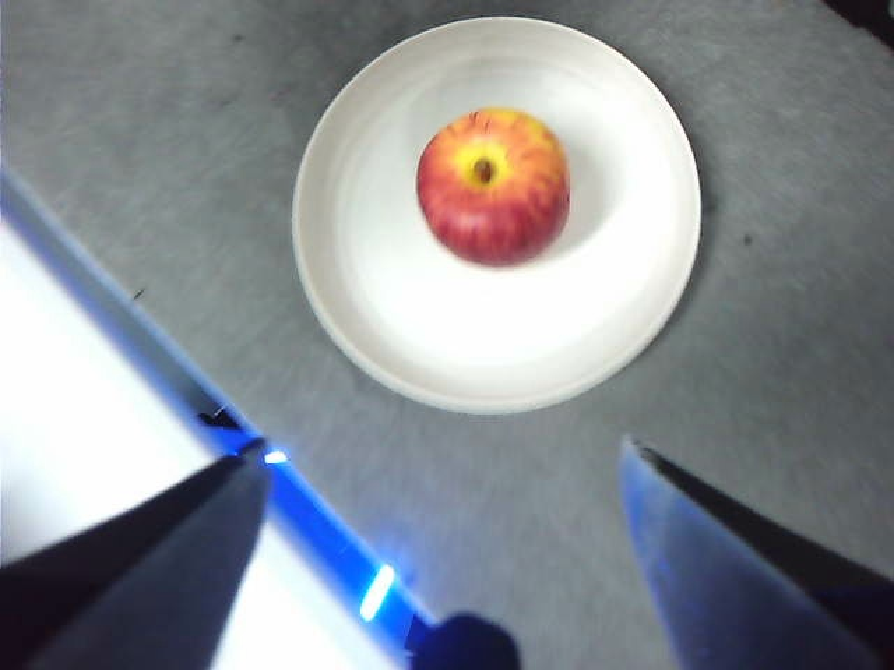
Relative to the gripper's current aim, how far over and up or down is the apple?
(A) right 1.4 cm, then up 3.3 cm
(B) right 1.4 cm, then down 3.3 cm
A
how far forward along the gripper's axis is the apple relative to the finger tips
(A) 32.2 cm
(B) 22.5 cm
(C) 46.0 cm
(D) 15.8 cm
D
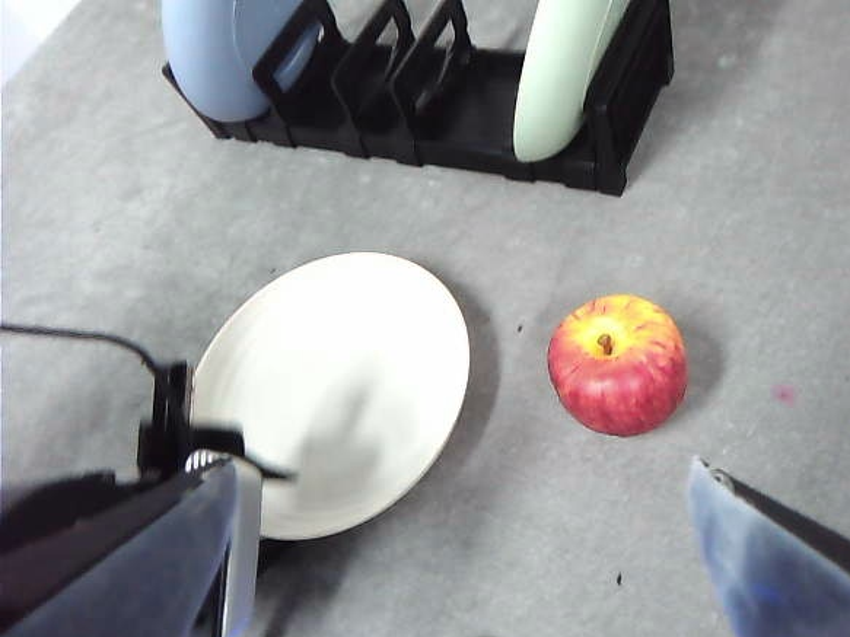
Relative to the gripper's current aim, how far over and up or down is the pale green plate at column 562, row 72?
(A) left 4.5 cm, then up 8.2 cm
(B) right 4.5 cm, then down 8.2 cm
(C) left 4.5 cm, then down 8.2 cm
(D) right 4.5 cm, then up 8.2 cm
D
how far forward along the gripper's axis is the pale green plate relative to the finger tips
(A) 26.4 cm
(B) 15.8 cm
(C) 43.9 cm
A
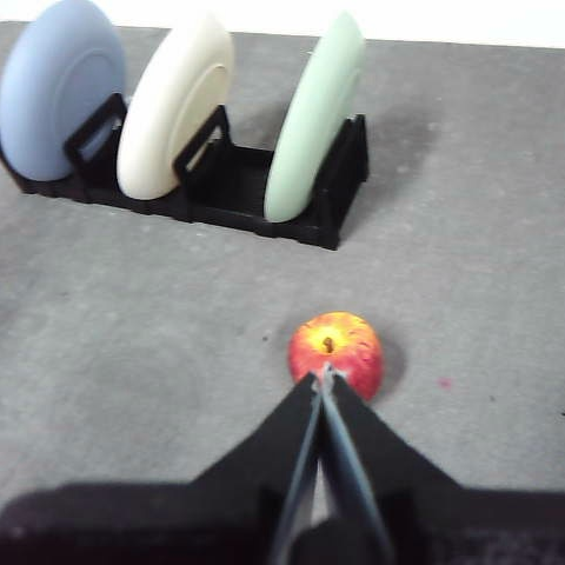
how far forward along the gripper's axis is the apple relative to the finger tips
(A) 59.3 cm
(B) 36.3 cm
(C) 22.2 cm
C
